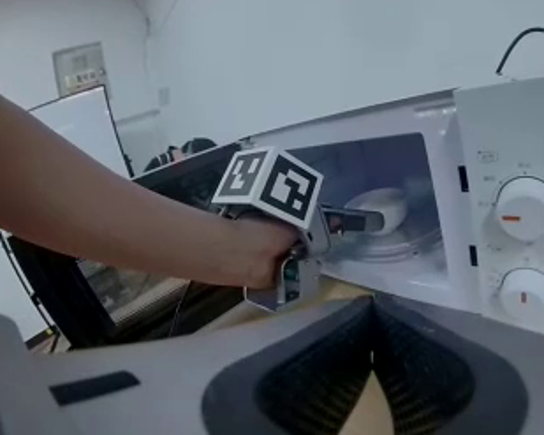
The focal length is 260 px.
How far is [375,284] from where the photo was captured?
324mm

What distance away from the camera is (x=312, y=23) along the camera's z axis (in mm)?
786

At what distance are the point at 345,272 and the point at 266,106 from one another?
3.358 ft

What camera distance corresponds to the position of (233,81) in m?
1.34

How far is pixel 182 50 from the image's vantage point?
170.1 cm

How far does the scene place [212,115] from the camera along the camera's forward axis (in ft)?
5.50

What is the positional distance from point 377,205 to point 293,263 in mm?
149

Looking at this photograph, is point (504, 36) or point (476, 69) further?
point (476, 69)

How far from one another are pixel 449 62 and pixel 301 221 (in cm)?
61.1

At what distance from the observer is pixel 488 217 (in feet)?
0.45

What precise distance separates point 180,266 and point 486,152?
0.26m

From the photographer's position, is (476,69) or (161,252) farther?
(476,69)

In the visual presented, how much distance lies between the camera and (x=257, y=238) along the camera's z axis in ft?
0.90

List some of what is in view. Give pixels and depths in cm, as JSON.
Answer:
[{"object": "bowl", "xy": [395, 206], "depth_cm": 33.7}]

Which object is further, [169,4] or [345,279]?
[169,4]

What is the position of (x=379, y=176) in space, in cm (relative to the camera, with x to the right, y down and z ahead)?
(22.7, -8.4, 53.7)

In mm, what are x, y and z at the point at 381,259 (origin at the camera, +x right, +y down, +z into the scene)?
(138, 60, 332)

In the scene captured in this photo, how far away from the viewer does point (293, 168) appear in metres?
0.27
